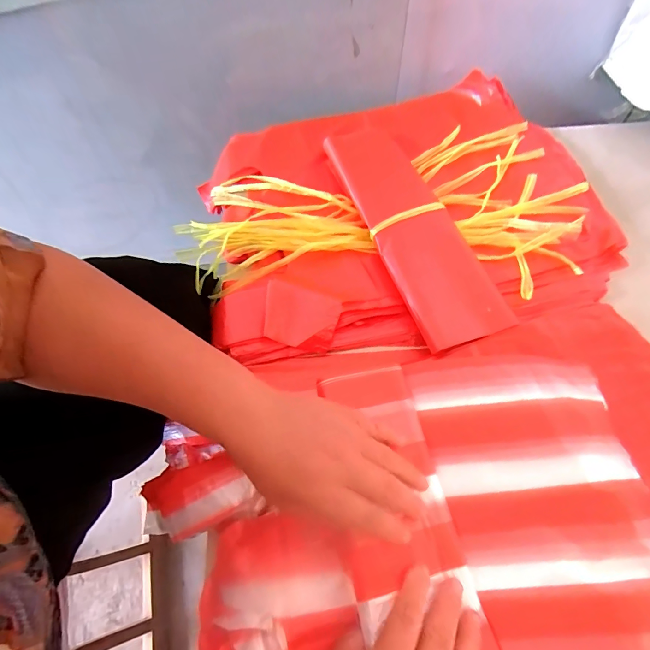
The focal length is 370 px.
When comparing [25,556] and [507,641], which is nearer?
[25,556]

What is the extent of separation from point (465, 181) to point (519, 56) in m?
0.308

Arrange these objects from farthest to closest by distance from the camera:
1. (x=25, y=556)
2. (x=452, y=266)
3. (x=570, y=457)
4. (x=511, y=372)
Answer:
(x=452, y=266), (x=511, y=372), (x=570, y=457), (x=25, y=556)

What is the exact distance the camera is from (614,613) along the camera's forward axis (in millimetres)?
273

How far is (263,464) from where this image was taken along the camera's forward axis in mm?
271

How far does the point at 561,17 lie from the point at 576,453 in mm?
672

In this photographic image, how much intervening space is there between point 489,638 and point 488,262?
1.244 ft

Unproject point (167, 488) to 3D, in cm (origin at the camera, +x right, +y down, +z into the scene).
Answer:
(-15.4, 15.9, 35.8)

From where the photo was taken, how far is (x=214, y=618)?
0.982 ft

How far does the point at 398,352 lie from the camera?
1.442 ft

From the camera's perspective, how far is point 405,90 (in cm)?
64.2

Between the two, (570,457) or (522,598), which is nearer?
(522,598)

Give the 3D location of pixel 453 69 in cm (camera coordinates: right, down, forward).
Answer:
(22.1, -44.1, 63.3)

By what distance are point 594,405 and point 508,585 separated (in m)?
0.186

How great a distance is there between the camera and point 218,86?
0.705 m

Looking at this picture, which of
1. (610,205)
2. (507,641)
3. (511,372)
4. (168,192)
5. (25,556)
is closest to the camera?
(25,556)

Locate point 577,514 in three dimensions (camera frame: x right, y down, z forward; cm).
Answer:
(20.8, 15.6, 30.3)

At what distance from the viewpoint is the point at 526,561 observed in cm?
29.9

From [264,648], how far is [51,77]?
0.893 meters

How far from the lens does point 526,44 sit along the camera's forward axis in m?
0.616

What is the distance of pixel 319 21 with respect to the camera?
65.2cm

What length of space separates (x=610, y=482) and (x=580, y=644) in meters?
0.124

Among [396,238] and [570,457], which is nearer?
[570,457]
